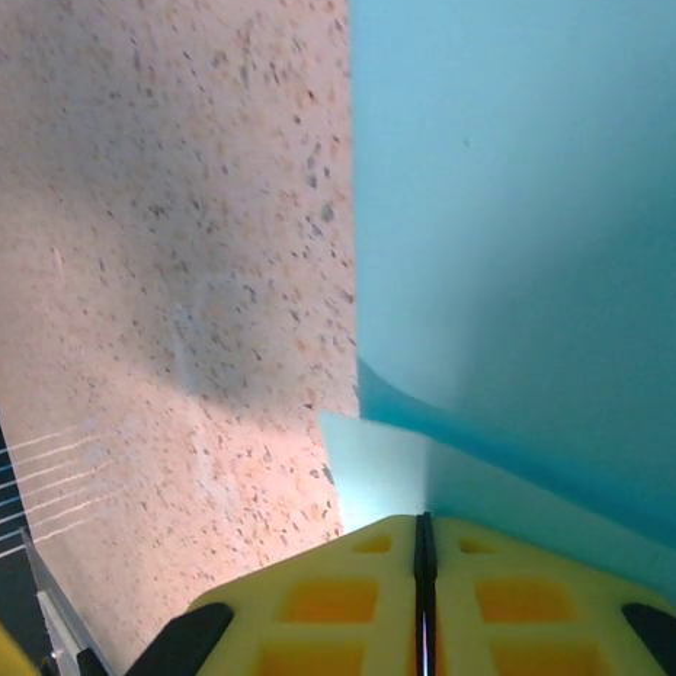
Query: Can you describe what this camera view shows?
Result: A yellow gripper with its two fingers together reaches in from the bottom of the view, next to a light blue sheet with a raised or folded edge. The sheet lies on a pale pinkish surface covered in dark and tan speckles. A dark area with thin white lines shows at the lower left.
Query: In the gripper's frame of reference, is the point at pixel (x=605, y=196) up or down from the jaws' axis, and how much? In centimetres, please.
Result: Up 5.7cm
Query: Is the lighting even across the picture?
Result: No, there are bright patches and soft shadows.
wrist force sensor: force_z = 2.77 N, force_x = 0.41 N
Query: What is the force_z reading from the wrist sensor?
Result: The force_z reading is 2.77 N.
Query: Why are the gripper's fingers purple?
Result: They aren't purple; the gripper's fingers are yellow.
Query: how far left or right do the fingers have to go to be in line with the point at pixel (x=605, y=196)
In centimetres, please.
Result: Right 2.1cm
